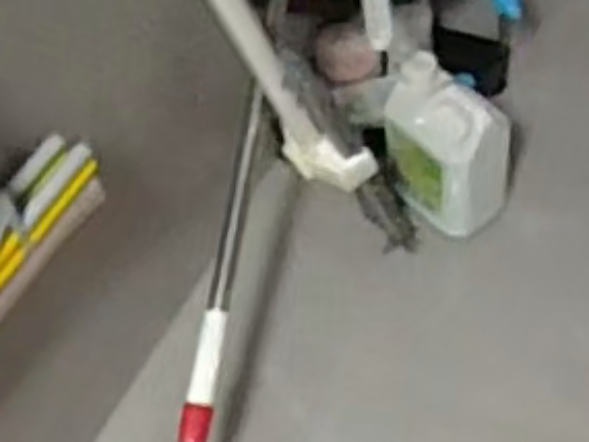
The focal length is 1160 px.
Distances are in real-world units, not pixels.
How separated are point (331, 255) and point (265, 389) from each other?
206 mm

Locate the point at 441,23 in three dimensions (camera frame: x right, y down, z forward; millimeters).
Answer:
(222, -298, 1764)

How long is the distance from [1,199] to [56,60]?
18.6 centimetres

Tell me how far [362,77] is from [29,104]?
71.3 cm

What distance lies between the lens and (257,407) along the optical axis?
156.1cm

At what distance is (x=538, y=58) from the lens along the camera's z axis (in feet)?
5.752

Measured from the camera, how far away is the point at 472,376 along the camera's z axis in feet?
4.963

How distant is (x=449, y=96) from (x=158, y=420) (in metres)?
0.574

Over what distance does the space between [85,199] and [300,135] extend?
0.352 meters

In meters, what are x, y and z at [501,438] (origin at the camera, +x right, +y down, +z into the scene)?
(0.262, 0.277, 1.456)

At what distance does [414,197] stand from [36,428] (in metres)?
0.605

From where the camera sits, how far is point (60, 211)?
1.121m

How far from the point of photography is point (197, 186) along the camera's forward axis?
1.554 metres

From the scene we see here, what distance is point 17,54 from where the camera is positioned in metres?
1.093

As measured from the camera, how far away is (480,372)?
4.957ft

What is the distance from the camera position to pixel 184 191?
1533 mm

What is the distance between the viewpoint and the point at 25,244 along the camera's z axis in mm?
1094

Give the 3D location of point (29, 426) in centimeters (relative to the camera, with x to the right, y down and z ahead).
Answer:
(-30.9, 24.1, 137.3)
